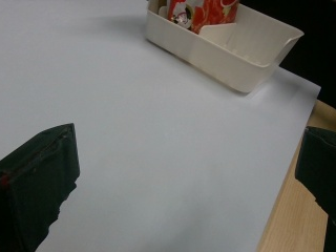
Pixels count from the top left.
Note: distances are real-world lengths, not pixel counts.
[INFO] distance the point at <77, 73> to the point at <237, 203>: 230 mm
[INFO] distance the point at <86, 61> to the point at <44, 193>: 268 mm
[INFO] depth reading for the point at <44, 193>: 69 mm
[INFO] measured depth of the point at <196, 163>: 219 mm
[INFO] sensor-to-point at <237, 203> distance: 197 mm
[INFO] measured depth of the point at <74, 193>: 163 mm
[INFO] the point at <86, 61> camera range: 304 mm
[INFO] the point at <326, 197> distance from viewpoint: 75 mm
